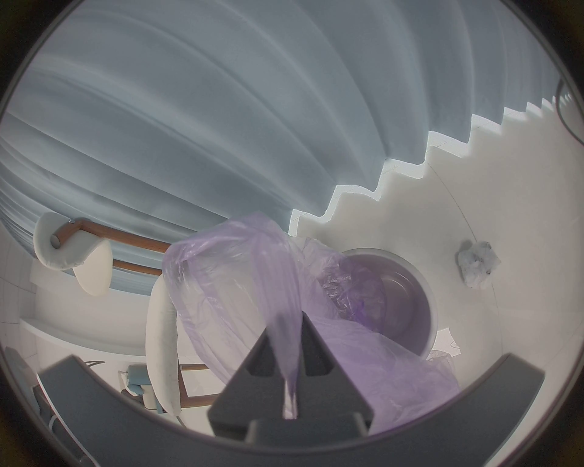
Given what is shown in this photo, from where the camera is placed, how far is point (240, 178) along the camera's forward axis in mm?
459

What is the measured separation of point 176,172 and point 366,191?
572 mm

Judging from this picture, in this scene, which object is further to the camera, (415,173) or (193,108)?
(415,173)

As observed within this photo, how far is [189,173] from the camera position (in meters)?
0.352

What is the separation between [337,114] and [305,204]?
309 mm

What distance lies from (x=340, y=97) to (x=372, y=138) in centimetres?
16.2

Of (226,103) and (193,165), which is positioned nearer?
(226,103)

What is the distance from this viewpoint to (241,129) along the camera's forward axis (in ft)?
0.936

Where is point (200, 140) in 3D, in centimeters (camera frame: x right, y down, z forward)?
(-23.0, -23.9, 33.1)

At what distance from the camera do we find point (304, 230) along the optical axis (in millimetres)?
633

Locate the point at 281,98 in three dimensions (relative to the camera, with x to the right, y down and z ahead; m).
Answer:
(-0.020, -0.278, 0.259)

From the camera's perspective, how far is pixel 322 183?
0.496m

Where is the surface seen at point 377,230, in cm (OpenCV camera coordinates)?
(26.5, -1.4, 44.4)

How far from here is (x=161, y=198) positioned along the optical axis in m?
0.406

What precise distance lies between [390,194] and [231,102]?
49.5 centimetres

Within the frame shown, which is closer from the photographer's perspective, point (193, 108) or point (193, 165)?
point (193, 108)

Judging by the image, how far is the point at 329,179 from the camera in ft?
1.671

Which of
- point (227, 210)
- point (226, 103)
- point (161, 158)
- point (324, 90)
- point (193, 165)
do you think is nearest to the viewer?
point (324, 90)

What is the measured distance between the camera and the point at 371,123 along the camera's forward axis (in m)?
0.321

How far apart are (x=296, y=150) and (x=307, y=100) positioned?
0.152 meters

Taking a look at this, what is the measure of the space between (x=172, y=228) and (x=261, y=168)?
45.0 centimetres

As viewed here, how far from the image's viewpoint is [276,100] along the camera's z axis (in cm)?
26.9

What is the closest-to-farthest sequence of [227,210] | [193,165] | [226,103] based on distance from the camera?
[226,103]
[193,165]
[227,210]
